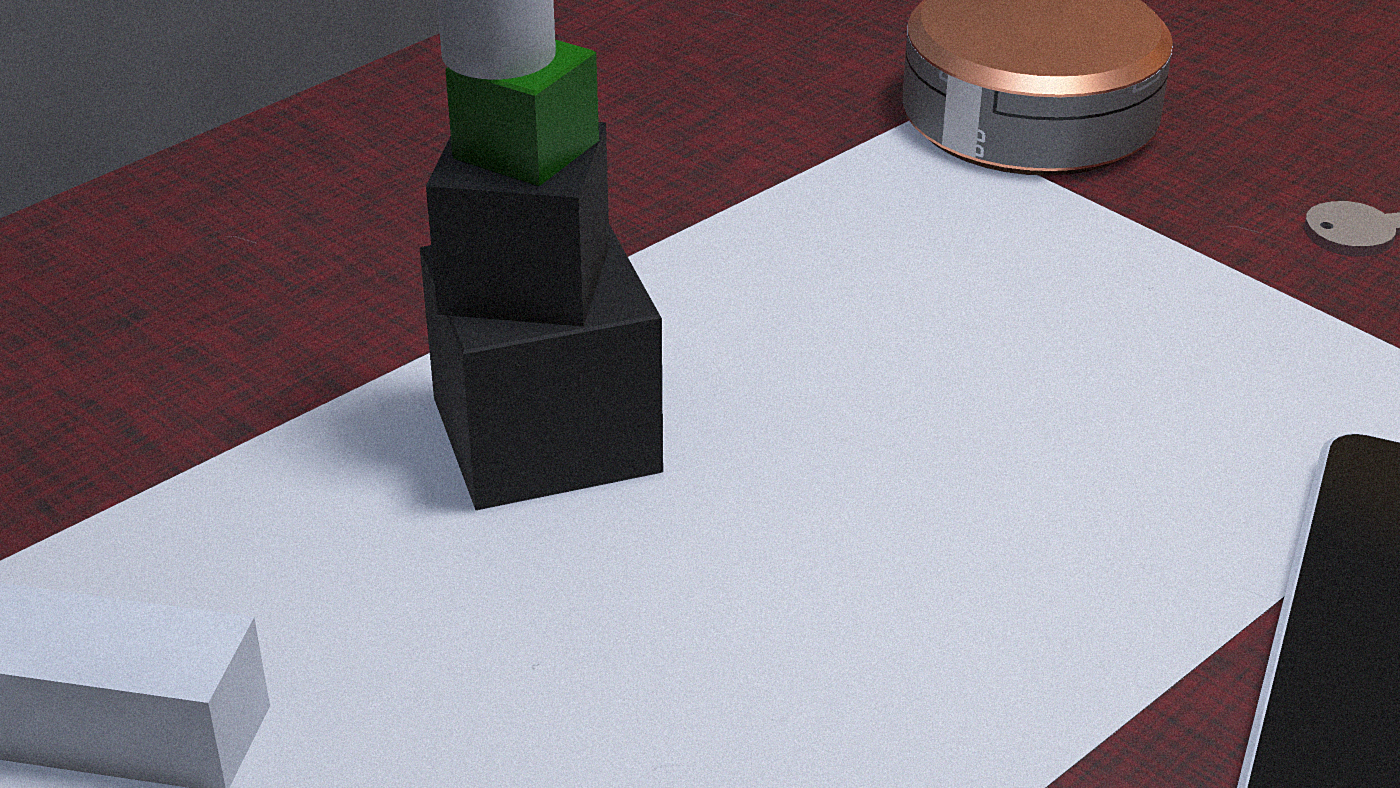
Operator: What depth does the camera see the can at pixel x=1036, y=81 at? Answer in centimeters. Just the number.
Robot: 60.9
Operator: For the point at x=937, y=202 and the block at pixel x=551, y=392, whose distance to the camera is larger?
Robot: point at x=937, y=202
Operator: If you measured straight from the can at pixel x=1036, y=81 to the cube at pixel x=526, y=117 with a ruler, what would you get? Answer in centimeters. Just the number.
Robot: 21.9
